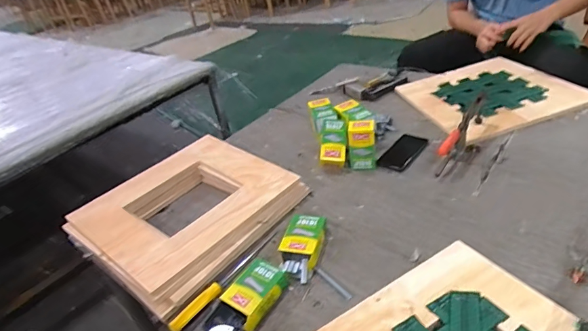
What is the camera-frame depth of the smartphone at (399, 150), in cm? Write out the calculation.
Edges: (376, 164), (428, 140)
Physical size parallel to the image plane ≈ 15.6 cm
Size in pixels = sqrt((428 - 376)^2 + (164 - 140)^2) = 57 px
Focal length ≈ 400 px
Distance from the camera = focal length * physical size / size in pixels = 400 * 15.6 / 57 = 109.5 cm
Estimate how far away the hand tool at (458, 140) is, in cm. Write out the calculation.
Edges: (484, 92), (435, 176)
Physical size parallel to the image plane ≈ 24.6 cm
Size in pixels = sqrt((484 - 435)^2 + (176 - 92)^2) = 97 px
Distance from the camera = focal length * physical size / size in pixels = 400 * 24.6 / 97 = 101.4 cm
